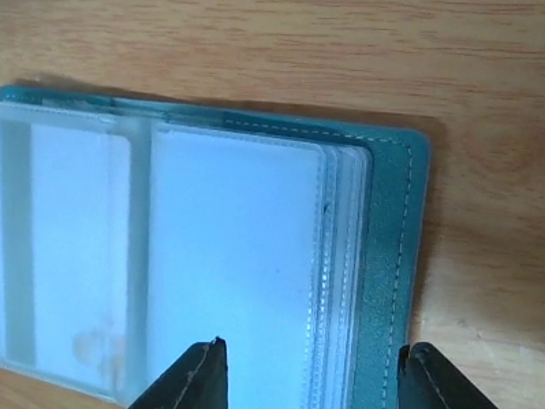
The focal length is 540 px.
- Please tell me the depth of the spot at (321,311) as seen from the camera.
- 5.3 in.
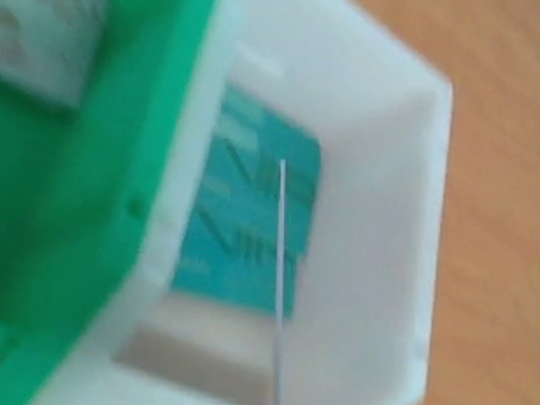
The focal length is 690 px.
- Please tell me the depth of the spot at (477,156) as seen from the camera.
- 17.7 in.
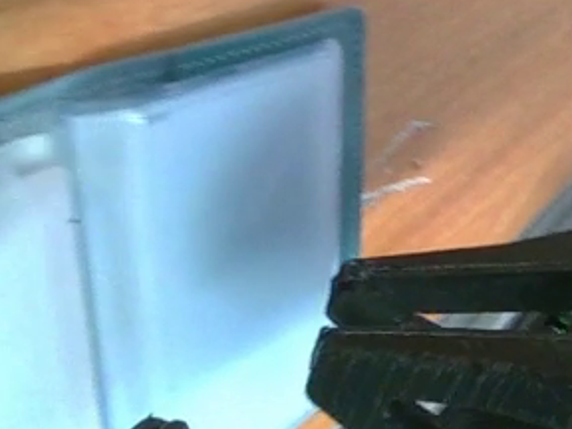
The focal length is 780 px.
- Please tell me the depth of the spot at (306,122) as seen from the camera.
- 6.8 in.
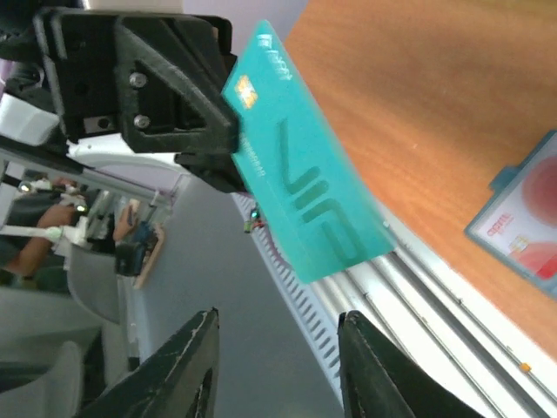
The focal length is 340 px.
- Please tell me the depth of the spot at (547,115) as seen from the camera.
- 10.5 in.
